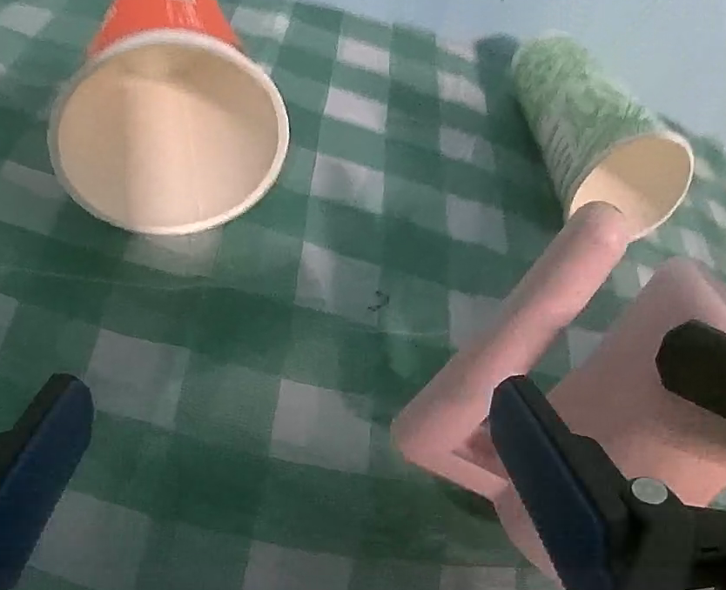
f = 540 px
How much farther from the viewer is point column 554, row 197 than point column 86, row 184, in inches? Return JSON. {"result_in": 5.2}
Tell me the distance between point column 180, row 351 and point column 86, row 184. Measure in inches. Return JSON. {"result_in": 2.9}
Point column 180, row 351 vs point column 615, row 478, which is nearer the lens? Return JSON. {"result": "point column 615, row 478"}
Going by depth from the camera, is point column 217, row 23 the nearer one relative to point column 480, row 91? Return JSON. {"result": true}
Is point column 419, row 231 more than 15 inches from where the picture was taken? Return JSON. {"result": false}
